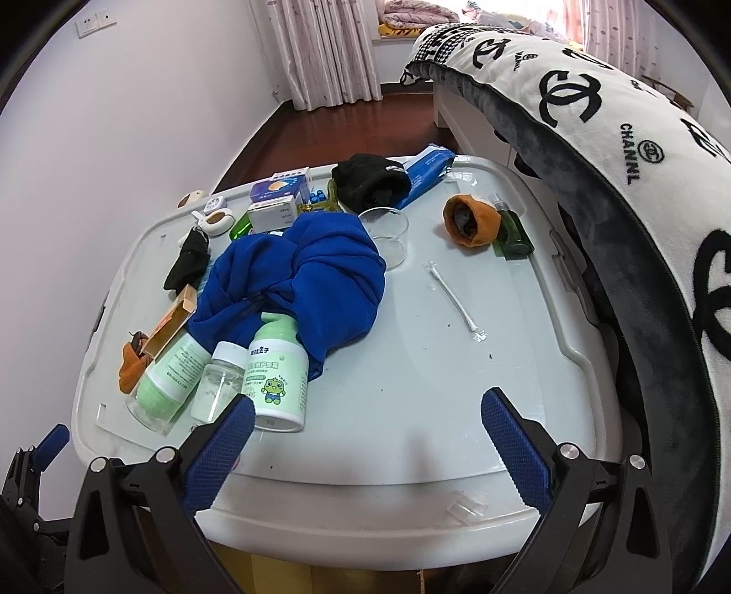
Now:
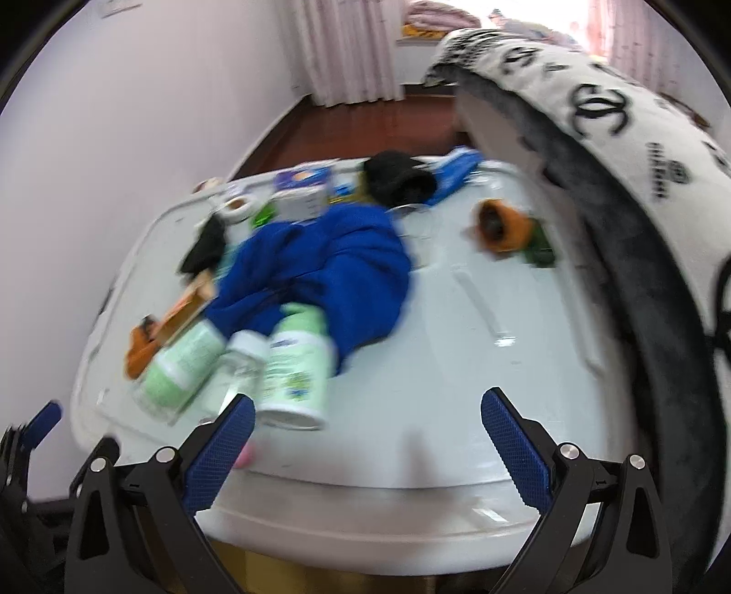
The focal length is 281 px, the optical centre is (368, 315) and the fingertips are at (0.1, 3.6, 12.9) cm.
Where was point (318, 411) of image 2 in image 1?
[294, 413]
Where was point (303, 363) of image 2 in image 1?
[276, 369]
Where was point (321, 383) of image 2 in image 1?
[294, 387]
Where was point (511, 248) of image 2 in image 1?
[484, 242]
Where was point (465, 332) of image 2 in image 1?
[440, 329]
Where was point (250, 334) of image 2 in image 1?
[231, 343]
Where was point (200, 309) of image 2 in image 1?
[184, 322]
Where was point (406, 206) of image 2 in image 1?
[379, 208]
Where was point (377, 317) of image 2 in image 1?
[349, 320]
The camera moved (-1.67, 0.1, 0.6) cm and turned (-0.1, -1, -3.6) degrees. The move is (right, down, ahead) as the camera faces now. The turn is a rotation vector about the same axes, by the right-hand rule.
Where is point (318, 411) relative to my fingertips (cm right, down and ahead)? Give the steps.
Match in image 1: (294, 413)
Lens distortion: too large to triangulate
Depth by eye ≈ 16.1 cm
Right of the camera ≈ -3.0 cm
Down from the camera ≈ 5.7 cm
From the fingertips = (right, down, depth) - fingertips = (-3.0, 5.7, 16.1) - (0.1, 3.6, 12.9) = (-3.1, 2.1, 3.2) cm
Between the fingers? no
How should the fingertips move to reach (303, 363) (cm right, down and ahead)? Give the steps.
Match in image 1: (276, 369)
Lens distortion: small
Corrected for the turn = (276, 369) rotated by (0.1, 1, 3.6) degrees = (278, 362)
Parallax in x = 278 - 303 = -25 px
Pixels from centre = 278 - 368 = -90 px
Depth = (focal length × move right - pixels from centre × move ahead) / parallax = (281 × (-1.67) - (-90) × 0.6) / (-25) = (-469.27 - (-54)) / (-25) = -415.27 / (-25) = 16.6 cm
Right of the camera ≈ -4.0 cm
Down from the camera ≈ 2.9 cm
From the fingertips = (right, down, depth) - fingertips = (-4.0, 2.9, 16.6) - (0.1, 3.6, 12.9) = (-4.1, -0.7, 3.7) cm
Between the fingers? no
